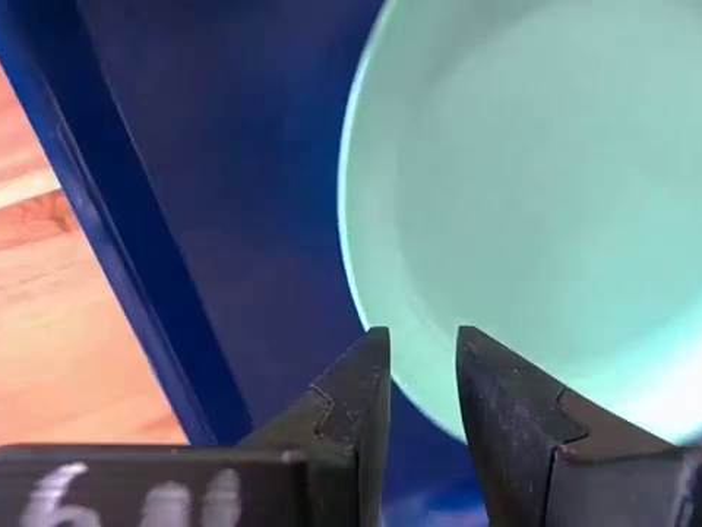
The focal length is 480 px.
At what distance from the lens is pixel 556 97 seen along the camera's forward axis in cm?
19.6

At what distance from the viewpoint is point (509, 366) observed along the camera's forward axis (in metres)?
0.081

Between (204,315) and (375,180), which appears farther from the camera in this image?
(204,315)

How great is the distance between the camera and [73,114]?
6.57 inches

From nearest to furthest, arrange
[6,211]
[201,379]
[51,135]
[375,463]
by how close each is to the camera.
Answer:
[375,463], [51,135], [6,211], [201,379]

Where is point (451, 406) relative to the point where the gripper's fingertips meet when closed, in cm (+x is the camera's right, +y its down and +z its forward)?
(2.5, 4.1, 9.0)

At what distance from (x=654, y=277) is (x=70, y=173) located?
255 mm

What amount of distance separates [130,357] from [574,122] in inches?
8.41

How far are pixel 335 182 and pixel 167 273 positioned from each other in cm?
7.5

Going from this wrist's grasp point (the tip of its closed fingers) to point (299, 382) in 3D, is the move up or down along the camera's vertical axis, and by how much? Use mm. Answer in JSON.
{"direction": "down", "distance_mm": 34}

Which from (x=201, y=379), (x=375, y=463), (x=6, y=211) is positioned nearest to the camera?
(x=375, y=463)

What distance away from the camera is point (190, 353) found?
20.1 centimetres

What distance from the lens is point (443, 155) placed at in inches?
7.70

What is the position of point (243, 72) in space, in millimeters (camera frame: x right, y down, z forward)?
(-39, -70, 177)

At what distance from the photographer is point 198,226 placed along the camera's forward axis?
0.190m

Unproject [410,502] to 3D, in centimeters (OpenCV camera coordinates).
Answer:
(3.2, 12.7, 24.7)

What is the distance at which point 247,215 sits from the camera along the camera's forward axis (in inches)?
7.54

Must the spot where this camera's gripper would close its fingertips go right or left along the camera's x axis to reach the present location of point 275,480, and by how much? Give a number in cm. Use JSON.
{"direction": "left", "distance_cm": 2.4}

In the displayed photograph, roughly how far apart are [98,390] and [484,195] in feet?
0.602

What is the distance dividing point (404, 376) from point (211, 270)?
89 mm

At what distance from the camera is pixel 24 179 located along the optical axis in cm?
17.8

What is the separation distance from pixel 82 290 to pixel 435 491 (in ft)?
0.636

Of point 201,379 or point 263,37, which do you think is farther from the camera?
point 201,379

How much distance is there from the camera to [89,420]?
208mm

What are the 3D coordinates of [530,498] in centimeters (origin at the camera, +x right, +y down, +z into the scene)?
(2.5, 3.3, 6.3)

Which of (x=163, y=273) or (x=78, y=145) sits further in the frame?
(x=163, y=273)

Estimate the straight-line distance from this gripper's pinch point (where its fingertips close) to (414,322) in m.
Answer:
0.096
